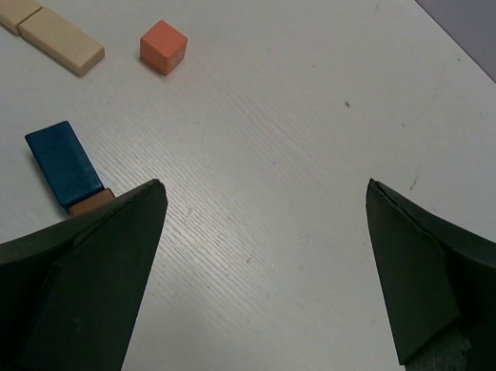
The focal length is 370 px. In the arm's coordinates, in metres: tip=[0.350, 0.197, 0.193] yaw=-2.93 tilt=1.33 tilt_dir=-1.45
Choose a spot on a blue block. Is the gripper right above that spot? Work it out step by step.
Blue block: pixel (64, 163)
Going straight down, the gripper lands at: (196, 253)
Error right in the image ~ -0.104 m
Error up in the image ~ 0.051 m
Image right, in the arm's axes = (cos(yaw), sin(yaw)) = (cos(-2.93), sin(-2.93)) = (-0.978, -0.210)
Image up, in the arm's axes = (-sin(yaw), cos(yaw)) = (0.210, -0.978)
Move = error right * image right + error up * image up = -0.104 * (-0.978, -0.210) + 0.051 * (0.210, -0.978) = (0.112, -0.028) m
New position = tip + move = (0.350, 0.197) + (0.112, -0.028) = (0.462, 0.169) m
Length of the move = sqrt(0.112**2 + (-0.028)**2) = 0.115 m
Lined up (within 0.02 m)? 0.115 >= 0.02, so no
